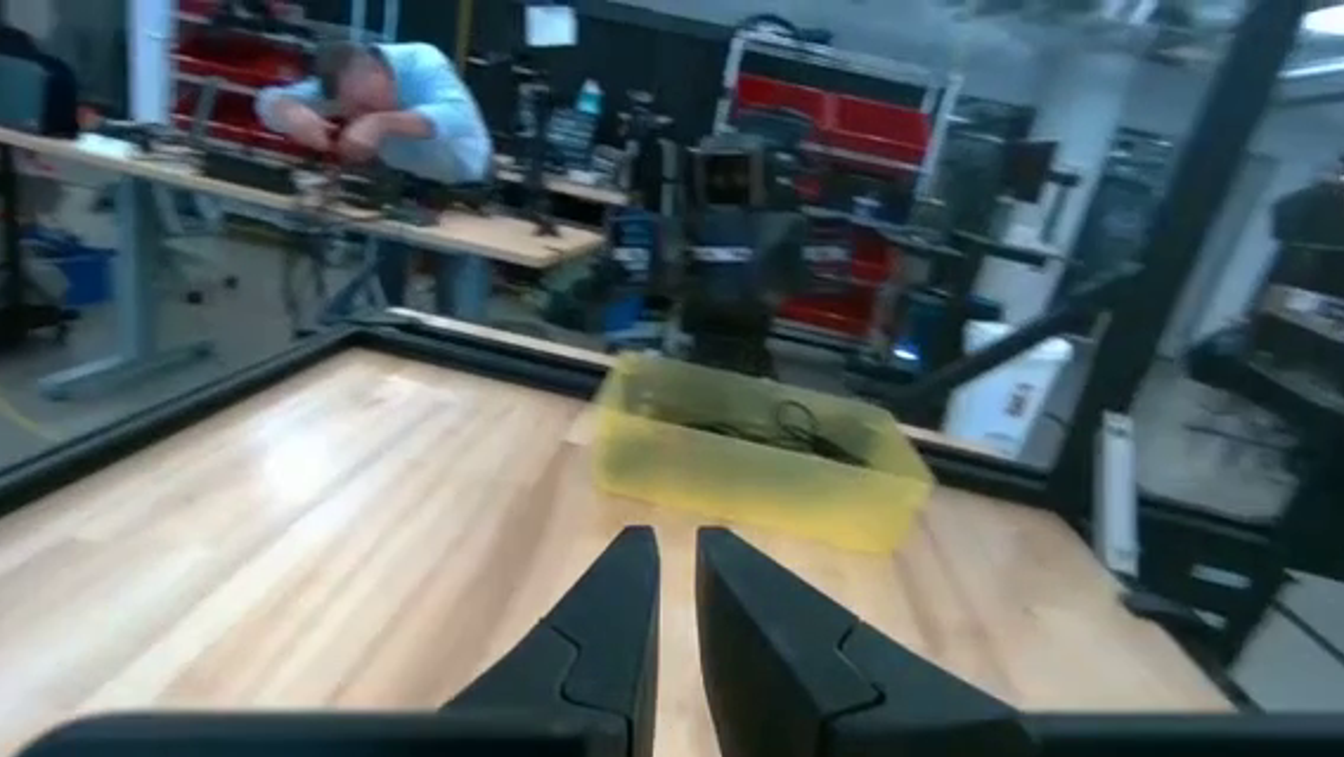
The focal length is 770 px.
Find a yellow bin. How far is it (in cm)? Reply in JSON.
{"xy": [670, 450], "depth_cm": 56.5}
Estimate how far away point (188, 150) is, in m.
2.32
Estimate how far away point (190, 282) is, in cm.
369.7
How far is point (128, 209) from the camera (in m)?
2.69
